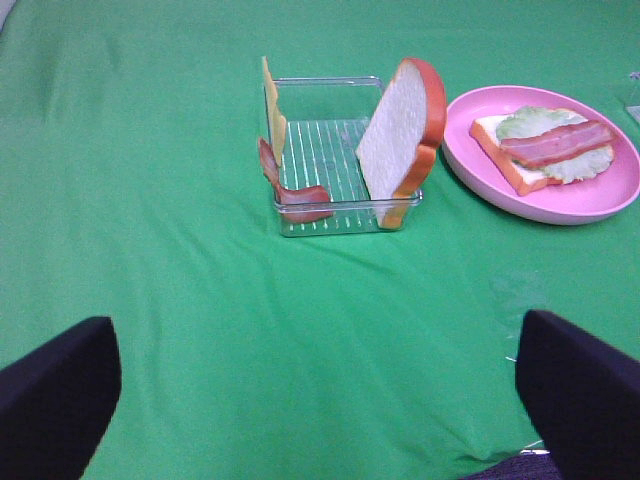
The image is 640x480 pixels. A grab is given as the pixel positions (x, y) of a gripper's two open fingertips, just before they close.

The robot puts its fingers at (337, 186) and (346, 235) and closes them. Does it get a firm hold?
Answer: Yes

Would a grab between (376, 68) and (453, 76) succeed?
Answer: No

